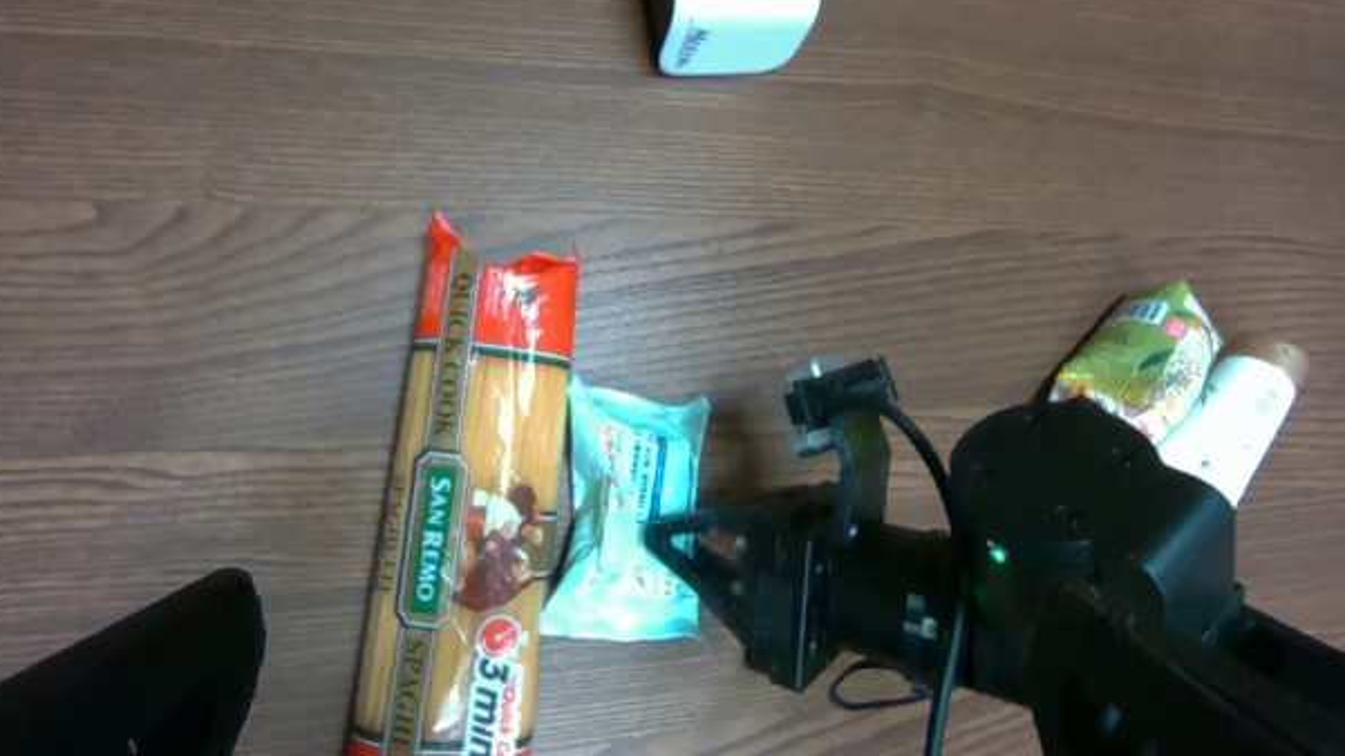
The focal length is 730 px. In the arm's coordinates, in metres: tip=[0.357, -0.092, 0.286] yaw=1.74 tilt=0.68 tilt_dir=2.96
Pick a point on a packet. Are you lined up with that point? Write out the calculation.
Packet: pixel (629, 511)
Where the gripper would land if lowered vertically: (479, 521)
Offset right in the image ≈ 0.074 m
Offset up in the image ≈ 0.005 m
Image right, in the arm's axes = (cos(yaw), sin(yaw)) = (cos(1.74), sin(1.74)) = (-0.168, 0.986)
Image up, in the arm's axes = (-sin(yaw), cos(yaw)) = (-0.986, -0.168)
Move = offset right × image right + offset up × image up = 0.074 × (-0.168, 0.986) + 0.005 × (-0.986, -0.168) = (-0.017, 0.072) m
Target = tip + move = (0.357, -0.092) + (-0.017, 0.072) = (0.340, -0.020) m
Distance to move = √((-0.017)² + 0.072²) = 0.074 m
Lined up (within 0.02 m)? 0.074 ≥ 0.02, so no
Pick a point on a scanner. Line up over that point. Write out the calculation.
Scanner: pixel (732, 3)
Where the gripper would land if lowered vertically: (479, 521)
Offset right in the image ≈ 0.119 m
Offset up in the image ≈ 0.275 m
Image right, in the arm's axes = (cos(yaw), sin(yaw)) = (cos(1.74), sin(1.74)) = (-0.168, 0.986)
Image up, in the arm's axes = (-sin(yaw), cos(yaw)) = (-0.986, -0.168)
Move = offset right × image right + offset up × image up = 0.119 × (-0.168, 0.986) + 0.275 × (-0.986, -0.168) = (-0.291, 0.071) m
Target = tip + move = (0.357, -0.092) + (-0.291, 0.071) = (0.066, -0.021) m
Distance to move = √((-0.291)² + 0.071²) = 0.300 m
Lined up to begin with (within 0.02 m)? 0.300 ≥ 0.02, so no
